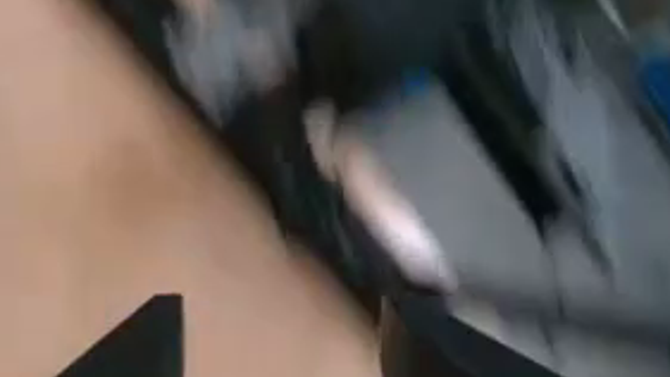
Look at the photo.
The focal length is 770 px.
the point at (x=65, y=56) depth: 17.8 in
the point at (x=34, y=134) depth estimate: 15.7 in
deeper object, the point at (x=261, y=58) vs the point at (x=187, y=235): the point at (x=261, y=58)
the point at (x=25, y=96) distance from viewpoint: 16.0 in
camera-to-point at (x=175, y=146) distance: 19.8 in
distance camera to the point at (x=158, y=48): 20.3 in
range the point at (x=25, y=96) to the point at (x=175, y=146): 4.6 in
